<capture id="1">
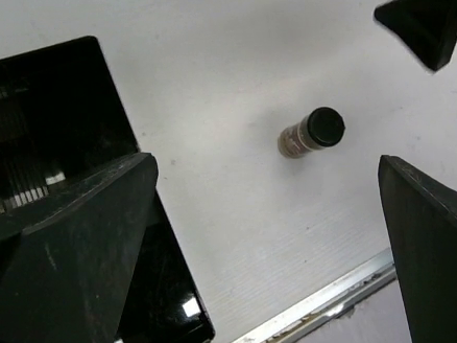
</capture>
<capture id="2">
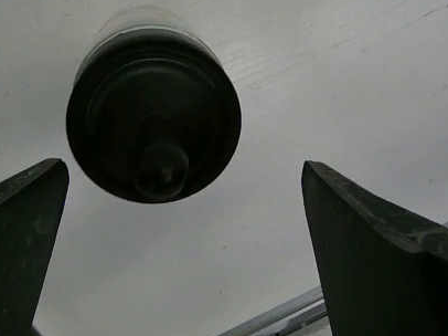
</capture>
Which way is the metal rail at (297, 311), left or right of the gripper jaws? I'd say right.
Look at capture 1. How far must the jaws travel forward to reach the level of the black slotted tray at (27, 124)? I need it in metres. I'd say 0.156 m.
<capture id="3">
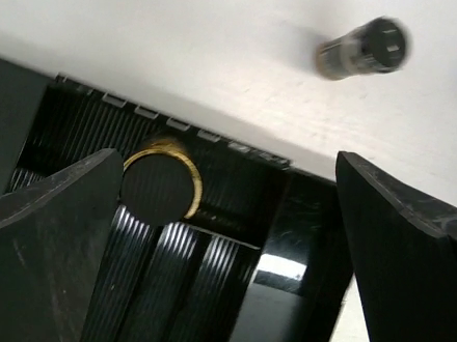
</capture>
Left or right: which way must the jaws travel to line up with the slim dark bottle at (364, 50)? Confirmed: right.
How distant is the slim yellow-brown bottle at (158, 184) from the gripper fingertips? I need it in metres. It measures 0.071 m.
